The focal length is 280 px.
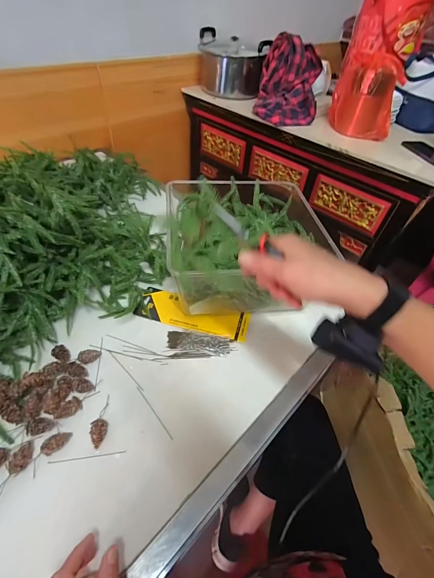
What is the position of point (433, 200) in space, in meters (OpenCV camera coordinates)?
(1.141, -0.467, 1.496)

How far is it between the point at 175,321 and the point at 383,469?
64.0 cm

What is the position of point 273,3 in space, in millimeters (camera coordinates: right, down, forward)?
(300, -1513, 1507)

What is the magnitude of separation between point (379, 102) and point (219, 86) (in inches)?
22.76

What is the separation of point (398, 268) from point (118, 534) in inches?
83.64

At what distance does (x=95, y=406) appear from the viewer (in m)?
0.434

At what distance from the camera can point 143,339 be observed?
0.526m

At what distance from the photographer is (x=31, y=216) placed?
1.643ft

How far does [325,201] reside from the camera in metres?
1.003

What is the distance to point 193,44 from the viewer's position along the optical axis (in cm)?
121.0

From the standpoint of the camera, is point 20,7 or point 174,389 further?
point 20,7

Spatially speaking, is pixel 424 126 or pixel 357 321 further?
pixel 424 126

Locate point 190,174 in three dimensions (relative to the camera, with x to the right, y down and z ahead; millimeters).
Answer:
(-129, -566, 1409)

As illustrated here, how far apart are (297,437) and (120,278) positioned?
512 millimetres

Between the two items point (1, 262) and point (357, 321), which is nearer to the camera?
point (357, 321)

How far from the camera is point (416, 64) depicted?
939 mm

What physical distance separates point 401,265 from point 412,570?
5.628 ft

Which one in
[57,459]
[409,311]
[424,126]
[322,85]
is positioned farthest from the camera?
[322,85]

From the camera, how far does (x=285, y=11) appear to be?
152.4cm

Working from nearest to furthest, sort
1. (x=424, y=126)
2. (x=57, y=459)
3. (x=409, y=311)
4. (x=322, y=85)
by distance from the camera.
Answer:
(x=409, y=311), (x=57, y=459), (x=424, y=126), (x=322, y=85)

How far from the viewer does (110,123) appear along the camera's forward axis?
1.045 m

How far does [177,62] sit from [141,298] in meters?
0.996

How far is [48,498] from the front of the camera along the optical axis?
362mm
